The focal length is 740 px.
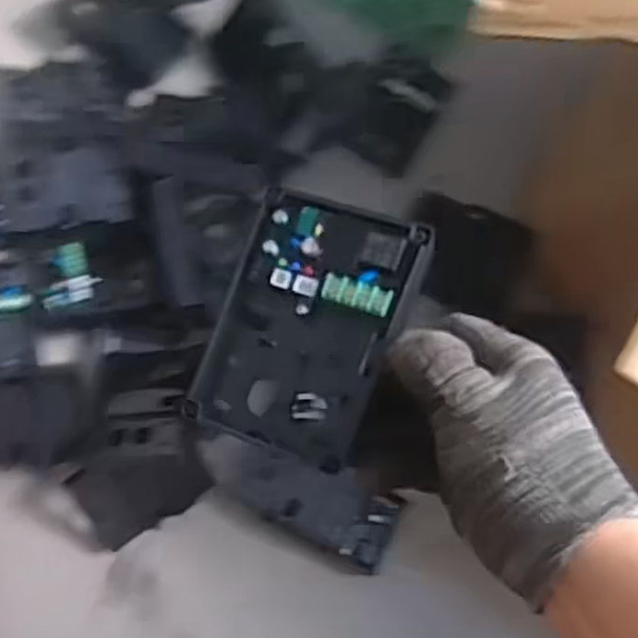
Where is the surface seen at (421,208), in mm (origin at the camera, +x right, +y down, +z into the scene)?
(102, -109, 828)

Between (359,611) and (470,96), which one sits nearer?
(359,611)

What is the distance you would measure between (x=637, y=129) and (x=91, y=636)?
2.343 feet

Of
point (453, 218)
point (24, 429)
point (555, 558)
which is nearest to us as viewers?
point (555, 558)

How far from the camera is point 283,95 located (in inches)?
30.39

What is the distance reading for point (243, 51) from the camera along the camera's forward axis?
2.650 ft

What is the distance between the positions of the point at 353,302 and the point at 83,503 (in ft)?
1.32

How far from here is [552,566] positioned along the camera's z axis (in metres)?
0.30

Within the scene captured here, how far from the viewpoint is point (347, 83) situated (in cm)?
77.1

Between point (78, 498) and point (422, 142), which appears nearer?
point (78, 498)

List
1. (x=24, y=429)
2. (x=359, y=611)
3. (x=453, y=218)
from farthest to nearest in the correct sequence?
(x=453, y=218), (x=359, y=611), (x=24, y=429)

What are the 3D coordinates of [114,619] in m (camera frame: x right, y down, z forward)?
(-0.192, 0.284, 0.644)

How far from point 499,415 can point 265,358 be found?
0.400ft

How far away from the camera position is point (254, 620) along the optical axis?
0.67 meters

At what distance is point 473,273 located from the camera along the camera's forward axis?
822 millimetres

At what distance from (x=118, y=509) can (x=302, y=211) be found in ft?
1.31

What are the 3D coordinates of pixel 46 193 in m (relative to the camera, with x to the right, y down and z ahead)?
(-0.253, -0.115, 0.681)

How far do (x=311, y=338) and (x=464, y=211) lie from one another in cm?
47.9

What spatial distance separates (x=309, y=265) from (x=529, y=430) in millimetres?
131

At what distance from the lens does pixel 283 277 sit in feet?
1.24

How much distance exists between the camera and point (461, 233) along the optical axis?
2.710 feet

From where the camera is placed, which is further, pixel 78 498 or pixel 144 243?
pixel 144 243

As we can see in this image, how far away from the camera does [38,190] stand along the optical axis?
0.68 metres
